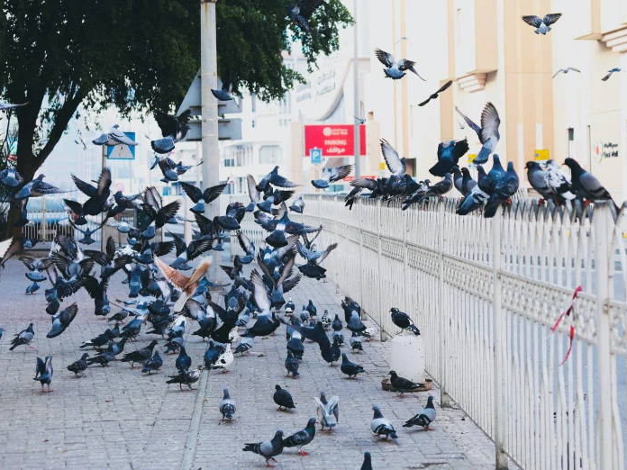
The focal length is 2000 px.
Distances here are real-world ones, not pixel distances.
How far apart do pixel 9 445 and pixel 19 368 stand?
6447 millimetres

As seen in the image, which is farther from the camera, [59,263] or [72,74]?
[72,74]

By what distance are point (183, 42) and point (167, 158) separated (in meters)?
20.9

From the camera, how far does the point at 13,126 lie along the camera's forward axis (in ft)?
188

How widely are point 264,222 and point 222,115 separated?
16.0ft

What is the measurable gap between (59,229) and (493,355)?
48440 mm

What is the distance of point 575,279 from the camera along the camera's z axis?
9.65 meters

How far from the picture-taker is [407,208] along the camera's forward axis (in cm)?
1904

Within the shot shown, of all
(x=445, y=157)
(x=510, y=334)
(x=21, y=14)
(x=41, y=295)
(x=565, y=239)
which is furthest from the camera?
(x=21, y=14)

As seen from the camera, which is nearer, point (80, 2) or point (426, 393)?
point (426, 393)

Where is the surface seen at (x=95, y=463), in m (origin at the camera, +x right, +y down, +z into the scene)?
(-1.42, 1.49, 13.09)

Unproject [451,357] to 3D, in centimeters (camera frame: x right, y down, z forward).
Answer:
(108, 95, 1564)

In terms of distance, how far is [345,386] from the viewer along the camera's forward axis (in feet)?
60.3

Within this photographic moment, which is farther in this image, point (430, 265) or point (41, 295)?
point (41, 295)

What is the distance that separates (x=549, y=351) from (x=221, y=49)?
123 feet

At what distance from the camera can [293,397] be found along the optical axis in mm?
17556

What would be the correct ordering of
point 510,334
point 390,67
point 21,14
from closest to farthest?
point 510,334 < point 390,67 < point 21,14

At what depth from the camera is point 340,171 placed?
29.9 metres

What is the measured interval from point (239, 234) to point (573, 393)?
15588 mm

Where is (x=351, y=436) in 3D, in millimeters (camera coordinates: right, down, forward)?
(278, 1464, 14574)

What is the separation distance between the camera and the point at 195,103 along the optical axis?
3109cm

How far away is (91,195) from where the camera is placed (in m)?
22.7

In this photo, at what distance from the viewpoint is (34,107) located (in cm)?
5300
